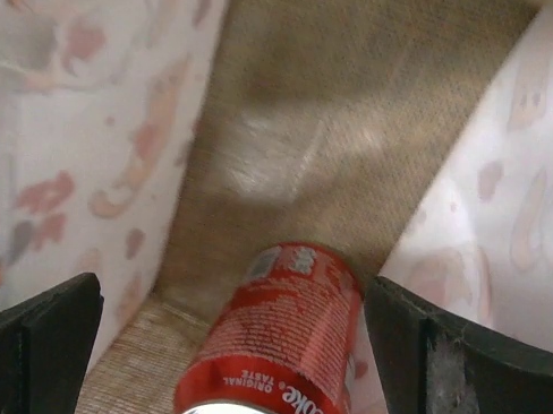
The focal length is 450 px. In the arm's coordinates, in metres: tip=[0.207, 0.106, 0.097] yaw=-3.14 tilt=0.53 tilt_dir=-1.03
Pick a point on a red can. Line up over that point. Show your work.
Red can: pixel (275, 356)
Going straight down, the gripper lands at: (293, 194)
Error right in the image ≈ 0.015 m (measured parallel to the ground, though from here the point appears left of the landing spot)
Error up in the image ≈ -0.023 m
Image right, in the arm's axes = (cos(yaw), sin(yaw)) = (cos(-3.14), sin(-3.14)) = (-1.000, -0.002)
Image up, in the arm's axes = (-sin(yaw), cos(yaw)) = (0.002, -1.000)
Move = error right · image right + error up · image up = 0.015 · (-1.000, -0.002) + (-0.023) · (0.002, -1.000) = (-0.015, 0.023) m
New position = tip + move = (0.207, 0.106) + (-0.015, 0.023) = (0.192, 0.129) m
Length of the move = √((-0.015)² + 0.023²) = 0.027 m
Lined up to begin with (within 0.02 m)? 0.027 ≥ 0.02, so no
